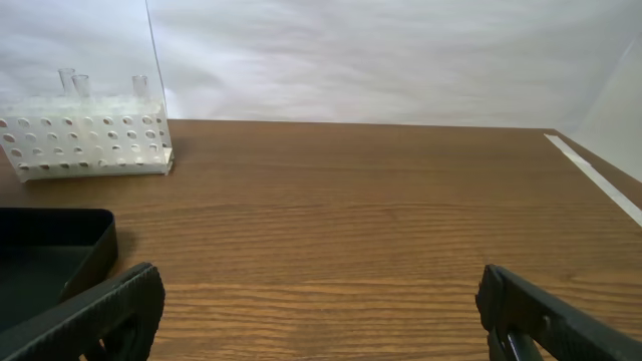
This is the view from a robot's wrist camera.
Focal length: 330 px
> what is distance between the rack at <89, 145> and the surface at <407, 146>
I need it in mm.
Around 472 mm.
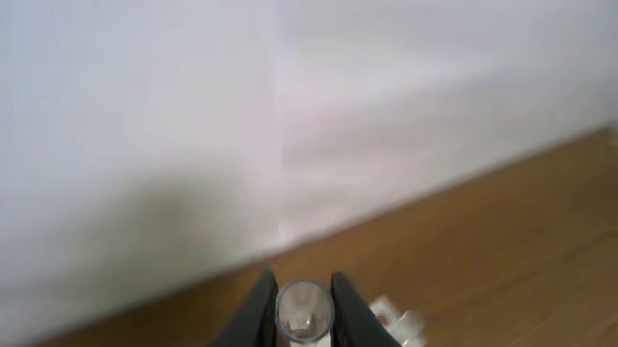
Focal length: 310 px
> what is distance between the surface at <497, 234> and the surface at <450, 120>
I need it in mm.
Around 209 mm.
